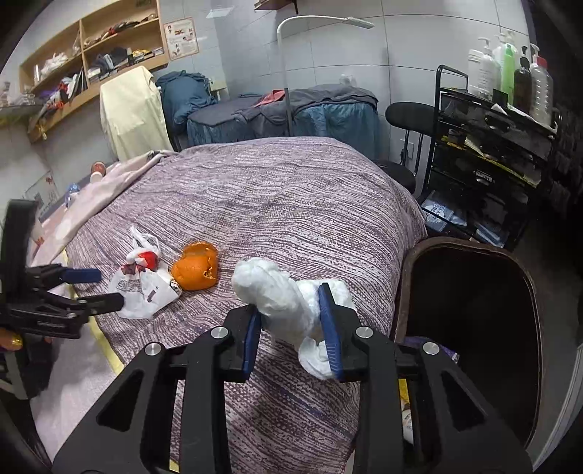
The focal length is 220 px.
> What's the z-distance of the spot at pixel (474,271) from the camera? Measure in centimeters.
Roughly 23.2 cm.
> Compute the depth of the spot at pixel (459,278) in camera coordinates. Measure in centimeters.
Roughly 24.9 cm.
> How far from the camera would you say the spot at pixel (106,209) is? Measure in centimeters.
Roughly 41.9 cm.
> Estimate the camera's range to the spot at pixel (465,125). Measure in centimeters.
Roughly 37.5 cm.
